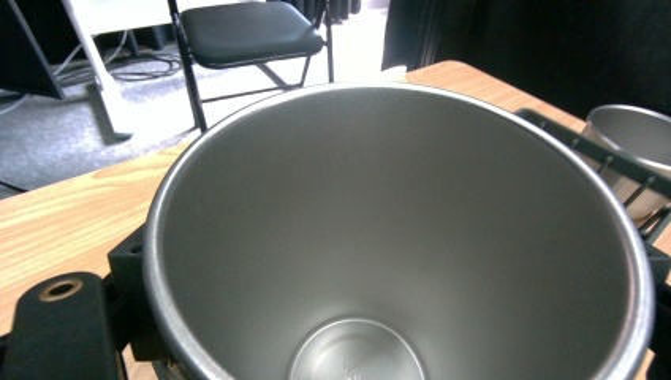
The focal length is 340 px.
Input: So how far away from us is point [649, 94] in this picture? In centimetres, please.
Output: That's 94.4 centimetres.
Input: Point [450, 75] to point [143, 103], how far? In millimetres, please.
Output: Best guess: 1437 millimetres.
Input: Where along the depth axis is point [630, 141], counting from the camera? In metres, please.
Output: Roughly 0.270 metres.
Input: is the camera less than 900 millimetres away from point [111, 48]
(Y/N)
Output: N
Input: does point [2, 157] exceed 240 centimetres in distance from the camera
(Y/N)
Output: N
